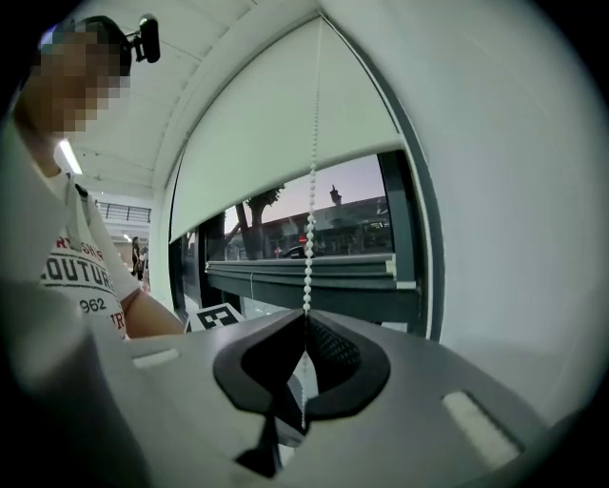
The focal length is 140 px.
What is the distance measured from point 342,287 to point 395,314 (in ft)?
0.372

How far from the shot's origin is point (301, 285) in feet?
1.084

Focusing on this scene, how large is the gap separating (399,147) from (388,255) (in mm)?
192

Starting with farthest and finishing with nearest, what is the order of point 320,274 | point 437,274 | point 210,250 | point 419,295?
point 210,250, point 320,274, point 419,295, point 437,274

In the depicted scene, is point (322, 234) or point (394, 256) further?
point (322, 234)

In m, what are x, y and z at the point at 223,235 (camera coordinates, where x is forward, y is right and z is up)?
(0.599, -0.384, 0.023)

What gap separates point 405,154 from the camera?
19.5 cm

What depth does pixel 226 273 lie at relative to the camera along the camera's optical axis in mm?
509

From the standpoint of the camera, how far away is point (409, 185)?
21.2cm

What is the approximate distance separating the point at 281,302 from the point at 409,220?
1.151 ft

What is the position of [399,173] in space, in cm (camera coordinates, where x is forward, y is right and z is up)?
(21.8, 16.3, 12.0)

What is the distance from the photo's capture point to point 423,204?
176 mm

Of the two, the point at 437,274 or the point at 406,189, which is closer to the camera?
the point at 437,274

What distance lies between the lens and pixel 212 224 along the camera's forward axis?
2.085ft

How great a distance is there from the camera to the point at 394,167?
0.728 feet

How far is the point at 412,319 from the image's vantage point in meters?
0.207

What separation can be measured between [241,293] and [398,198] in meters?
0.532
